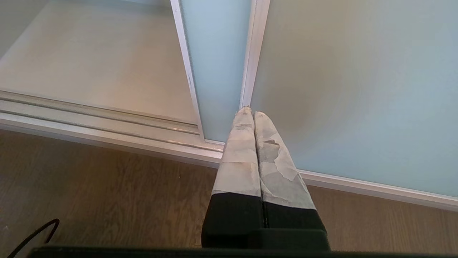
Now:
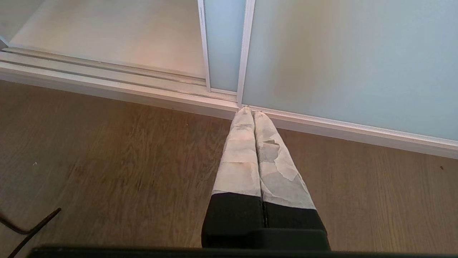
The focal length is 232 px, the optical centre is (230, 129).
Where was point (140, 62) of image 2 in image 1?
[126, 106]
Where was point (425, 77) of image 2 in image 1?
out of view
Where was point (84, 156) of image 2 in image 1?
[62, 217]
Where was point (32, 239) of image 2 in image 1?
out of view
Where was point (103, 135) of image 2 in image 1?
[85, 191]
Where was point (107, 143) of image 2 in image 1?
[89, 201]
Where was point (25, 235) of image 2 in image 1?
out of view
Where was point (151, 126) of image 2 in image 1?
[139, 179]
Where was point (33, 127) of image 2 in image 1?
[5, 181]
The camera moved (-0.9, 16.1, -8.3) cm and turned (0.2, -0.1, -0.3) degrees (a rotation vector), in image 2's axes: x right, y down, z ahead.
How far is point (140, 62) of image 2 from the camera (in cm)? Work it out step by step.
Match in image 1: (126, 106)
Lens distortion: small
Corrected for the turn = (126, 106) rotated by (-0.2, 0.1, 0.3) degrees = (127, 106)
Shift in y = 106 - 62 = 44 px
Pixels from centre = 106 - 129 = -23 px
Depth = (focal length * move down - pixels from centre * move ahead) / shift = (232 * 16.1 - (-23) * (-8.3)) / 44 = (3735.2 - 190.9) / 44 = 3544.3 / 44 = 80.6 cm
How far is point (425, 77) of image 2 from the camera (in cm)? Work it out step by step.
Match in image 1: out of view, so can't triangulate
Depth by eye: about 50.2 cm
